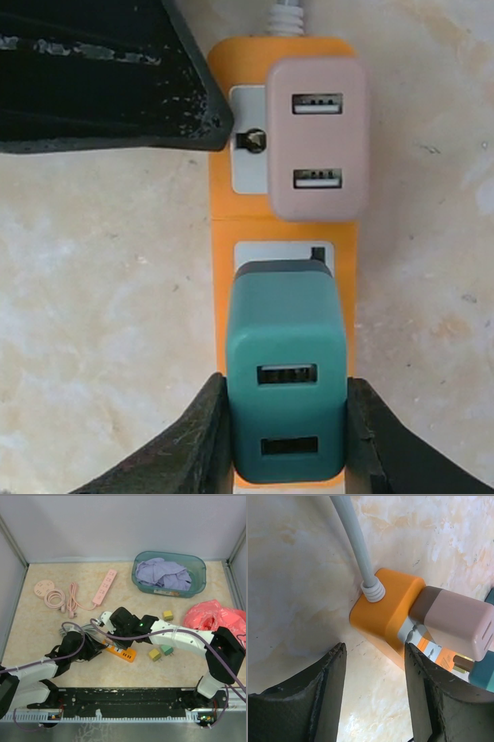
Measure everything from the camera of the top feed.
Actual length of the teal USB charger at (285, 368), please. 0.052 m
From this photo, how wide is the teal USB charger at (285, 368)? 0.024 m
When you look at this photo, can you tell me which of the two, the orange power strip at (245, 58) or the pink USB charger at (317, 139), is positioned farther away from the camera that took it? the orange power strip
